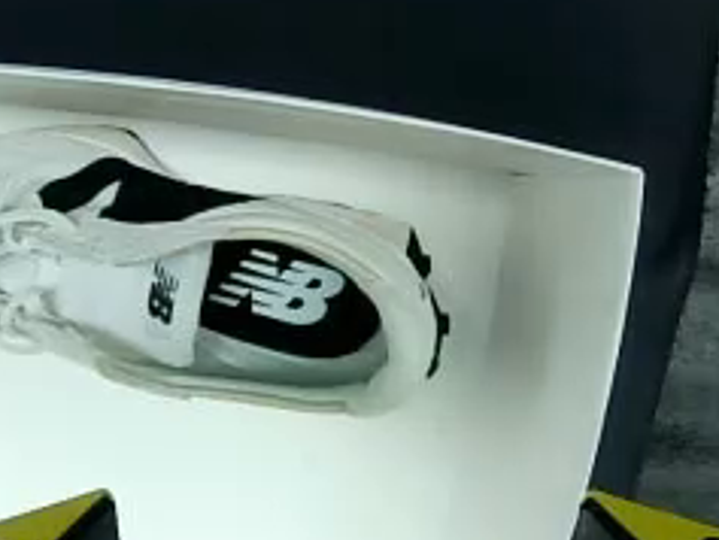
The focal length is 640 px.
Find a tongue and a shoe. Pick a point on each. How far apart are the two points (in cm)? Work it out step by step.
Tongue: at (147, 307), depth ≈ 24.6 cm
Shoe: at (65, 244), depth ≈ 24.3 cm
Gap across the image ≈ 4.3 cm
Depth gap = 24.6 - 24.3 = 0.3 cm
Total distance = √(gap across the image² + depth gap²) = √(4.3² + 0.3²) = 4.3 cm
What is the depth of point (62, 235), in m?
0.242
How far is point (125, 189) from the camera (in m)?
0.263
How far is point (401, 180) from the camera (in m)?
0.328
